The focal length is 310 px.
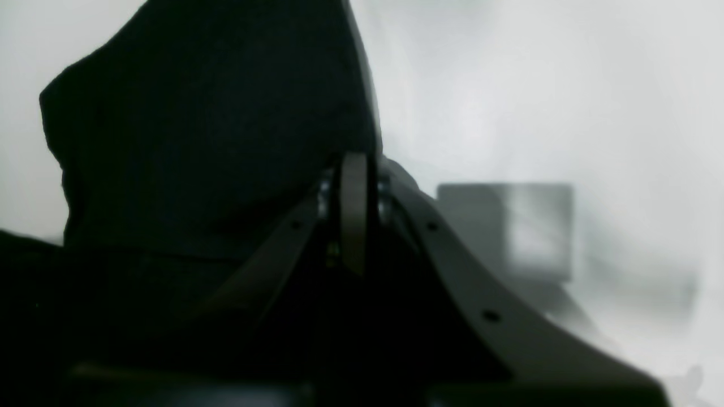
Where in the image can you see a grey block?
(503, 232)

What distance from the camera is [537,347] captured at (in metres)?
0.05

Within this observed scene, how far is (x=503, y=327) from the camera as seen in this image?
5.5 centimetres
